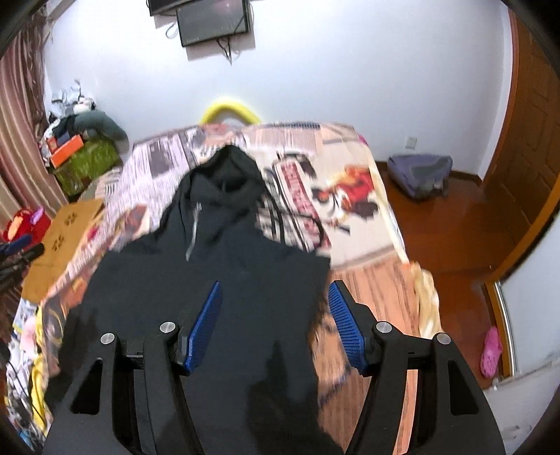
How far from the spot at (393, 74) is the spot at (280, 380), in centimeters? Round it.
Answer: roughly 148 centimeters
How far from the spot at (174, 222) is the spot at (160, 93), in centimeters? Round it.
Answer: roughly 128 centimeters
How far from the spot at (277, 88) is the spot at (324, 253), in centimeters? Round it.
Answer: roughly 113 centimeters
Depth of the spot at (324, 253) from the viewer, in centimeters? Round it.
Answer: roughly 38 centimeters
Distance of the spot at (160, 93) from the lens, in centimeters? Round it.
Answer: roughly 107 centimeters
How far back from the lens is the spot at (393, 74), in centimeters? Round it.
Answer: roughly 88 centimeters
